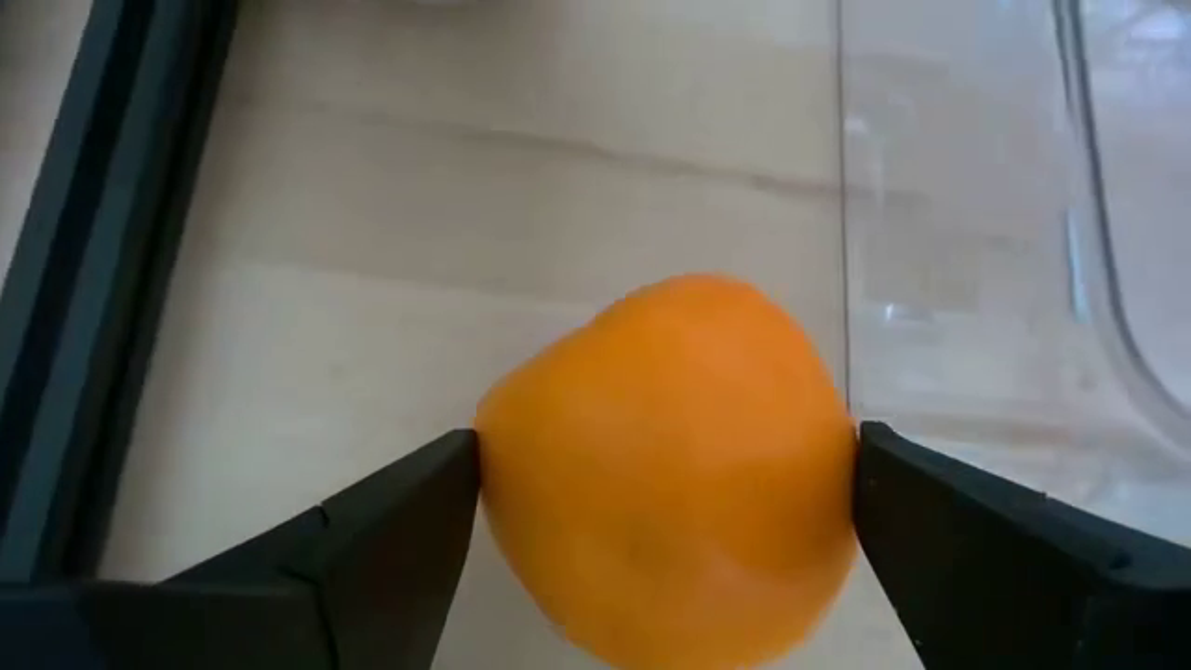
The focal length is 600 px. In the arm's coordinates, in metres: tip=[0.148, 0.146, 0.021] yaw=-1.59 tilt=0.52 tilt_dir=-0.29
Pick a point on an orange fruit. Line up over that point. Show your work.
Orange fruit: pixel (672, 464)
Spot straight below the gripper: (656, 446)
Offset right in the picture ≈ -0.001 m
Offset up in the picture ≈ -0.002 m
Picture right, in the arm's axes = (cos(yaw), sin(yaw)) = (cos(-1.59), sin(-1.59)) = (-0.019, -1.000)
Picture up, in the arm's axes = (-sin(yaw), cos(yaw)) = (1.000, -0.019)
Move = offset right · picture right + offset up · picture up = -0.001 · (-0.019, -1.000) + (-0.002) · (1.000, -0.019) = (-0.002, 0.001) m
New position = tip + move = (0.148, 0.146) + (-0.002, 0.001) = (0.146, 0.147) m
Distance to move = √((-0.002)² + 0.001²) = 0.002 m
Already lined up (within 0.02 m)? 0.002 < 0.02, so yes
